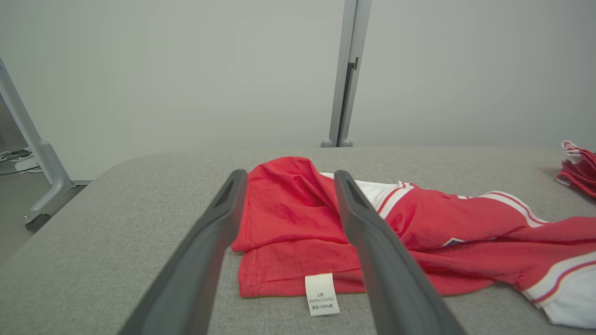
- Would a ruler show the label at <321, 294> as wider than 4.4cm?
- No
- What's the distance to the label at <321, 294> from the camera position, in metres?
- 0.195m
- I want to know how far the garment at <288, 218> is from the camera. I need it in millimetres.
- 255mm
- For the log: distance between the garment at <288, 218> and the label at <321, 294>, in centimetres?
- 8.4cm
